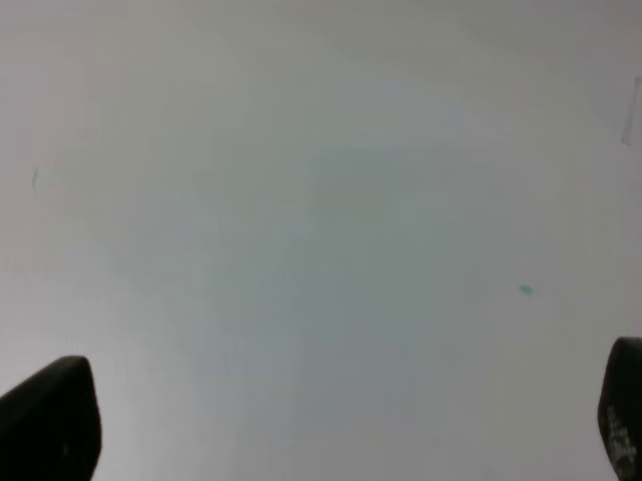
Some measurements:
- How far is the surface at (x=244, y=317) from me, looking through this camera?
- Looks like 0.383 meters.
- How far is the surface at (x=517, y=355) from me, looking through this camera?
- Looks like 0.388 meters.
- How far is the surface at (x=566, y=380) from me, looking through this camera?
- Looks like 0.108 meters.
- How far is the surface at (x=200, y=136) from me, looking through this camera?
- Looks like 0.451 meters.
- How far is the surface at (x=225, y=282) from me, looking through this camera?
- Looks like 0.394 meters.
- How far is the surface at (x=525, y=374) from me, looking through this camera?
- Looks like 0.382 meters.
